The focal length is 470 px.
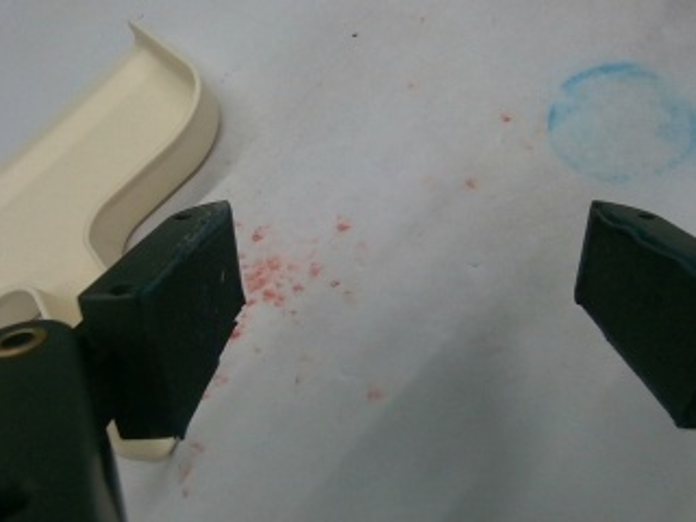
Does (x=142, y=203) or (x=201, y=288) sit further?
(x=142, y=203)

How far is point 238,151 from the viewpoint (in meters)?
0.20

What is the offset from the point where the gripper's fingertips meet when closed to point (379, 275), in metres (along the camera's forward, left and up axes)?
(0.045, 0.003, -0.009)

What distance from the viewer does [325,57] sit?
0.21 metres

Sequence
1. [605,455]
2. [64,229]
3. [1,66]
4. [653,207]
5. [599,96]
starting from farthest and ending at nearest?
[1,66], [64,229], [599,96], [653,207], [605,455]

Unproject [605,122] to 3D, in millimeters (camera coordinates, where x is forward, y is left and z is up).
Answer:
(150, -85, 46)

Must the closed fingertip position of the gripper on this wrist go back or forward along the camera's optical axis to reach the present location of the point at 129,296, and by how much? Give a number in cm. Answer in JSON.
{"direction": "back", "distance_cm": 3.5}

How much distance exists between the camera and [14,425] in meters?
0.06

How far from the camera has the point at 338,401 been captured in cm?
13.9

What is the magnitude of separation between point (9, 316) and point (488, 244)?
0.556 ft

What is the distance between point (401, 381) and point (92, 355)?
84 mm

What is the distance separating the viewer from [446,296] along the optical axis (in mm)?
142

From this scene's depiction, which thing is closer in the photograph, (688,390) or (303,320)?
(688,390)

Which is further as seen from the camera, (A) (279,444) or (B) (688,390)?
(A) (279,444)

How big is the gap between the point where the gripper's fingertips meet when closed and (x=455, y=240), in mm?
47

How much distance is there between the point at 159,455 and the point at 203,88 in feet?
0.45

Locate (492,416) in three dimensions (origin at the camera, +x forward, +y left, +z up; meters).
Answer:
(0.123, -0.039, -0.042)

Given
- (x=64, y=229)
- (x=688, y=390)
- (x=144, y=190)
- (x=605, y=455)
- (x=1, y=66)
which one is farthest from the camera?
(x=1, y=66)

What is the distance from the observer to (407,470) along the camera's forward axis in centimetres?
12.4

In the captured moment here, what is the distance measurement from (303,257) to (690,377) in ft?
0.39

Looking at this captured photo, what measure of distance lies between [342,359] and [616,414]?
76 millimetres

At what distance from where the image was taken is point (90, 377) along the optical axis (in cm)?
7.0

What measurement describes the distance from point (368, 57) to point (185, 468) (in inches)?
6.58

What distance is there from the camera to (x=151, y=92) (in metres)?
0.23

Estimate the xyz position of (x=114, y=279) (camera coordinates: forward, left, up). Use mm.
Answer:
(77, 37, -3)

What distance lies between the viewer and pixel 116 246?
186 mm

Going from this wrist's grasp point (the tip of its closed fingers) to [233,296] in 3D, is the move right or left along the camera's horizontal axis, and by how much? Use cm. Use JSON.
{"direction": "left", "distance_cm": 3.8}
